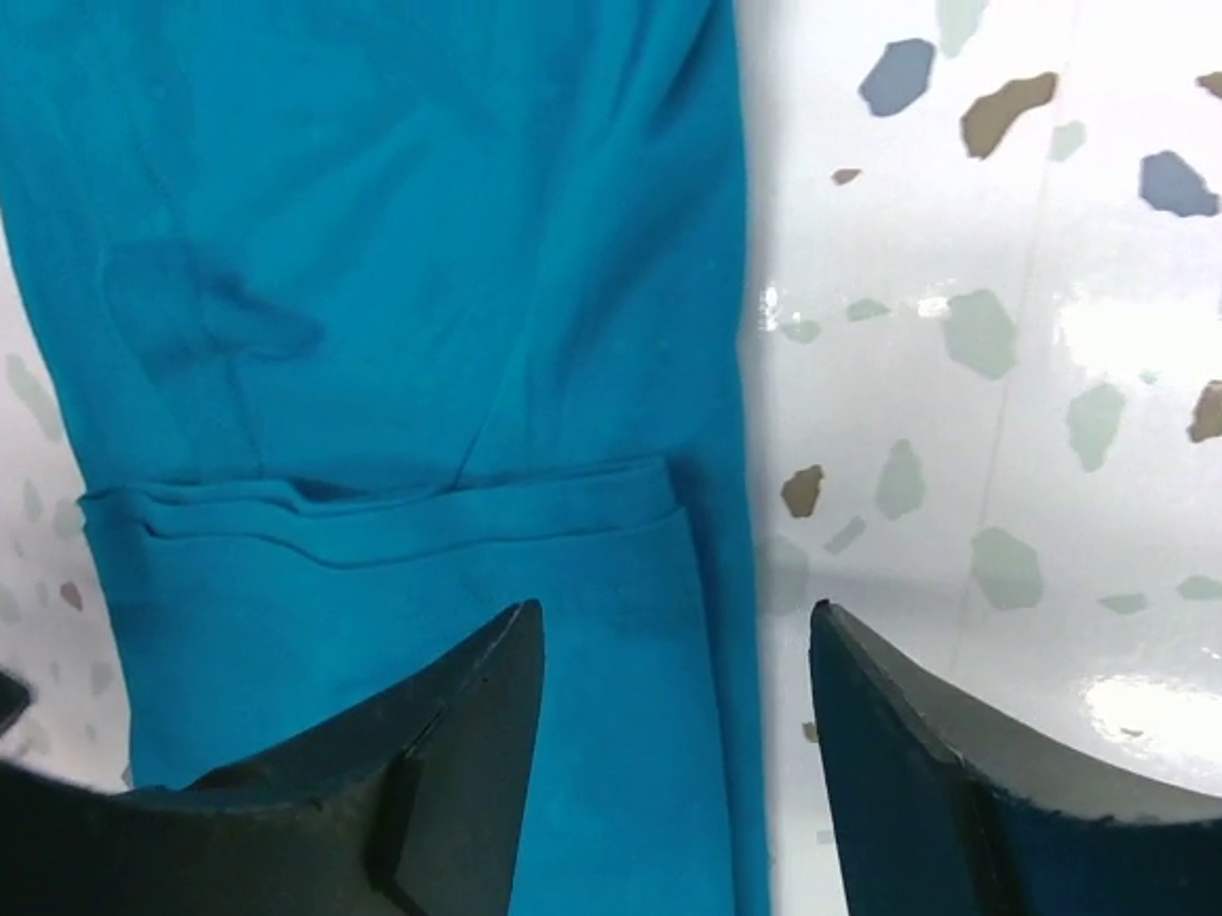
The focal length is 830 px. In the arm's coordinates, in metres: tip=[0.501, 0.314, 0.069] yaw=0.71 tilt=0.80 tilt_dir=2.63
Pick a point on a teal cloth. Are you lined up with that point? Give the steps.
Teal cloth: at (380, 273)
Going straight down, the gripper lands at: (740, 573)
Gap right in the image ≈ -0.091 m
Gap up in the image ≈ 0.070 m
Image right, in the arm's axes = (cos(yaw), sin(yaw)) = (cos(0.71), sin(0.71)) = (0.758, 0.652)
Image up, in the arm's axes = (-sin(yaw), cos(yaw)) = (-0.652, 0.758)
Move = gap right · image right + gap up · image up = -0.091 · (0.758, 0.652) + 0.070 · (-0.652, 0.758) = (-0.115, -0.006) m
Goal = tip + move = (0.501, 0.314) + (-0.115, -0.006) = (0.386, 0.308) m
Distance to move = √((-0.115)² + (-0.006)²) = 0.115 m
Lined up (within 0.02 m)? 0.115 ≥ 0.02, so no
